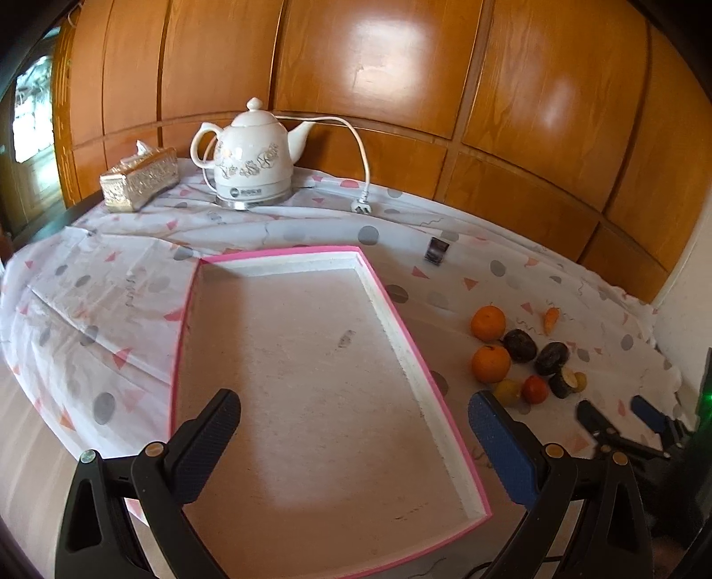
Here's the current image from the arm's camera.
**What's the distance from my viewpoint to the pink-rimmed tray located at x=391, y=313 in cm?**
24.9cm

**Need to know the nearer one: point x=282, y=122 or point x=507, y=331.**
point x=507, y=331

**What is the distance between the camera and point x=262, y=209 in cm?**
41.5cm

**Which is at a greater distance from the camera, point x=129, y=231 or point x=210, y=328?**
point x=129, y=231

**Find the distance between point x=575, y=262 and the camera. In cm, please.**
48.3cm

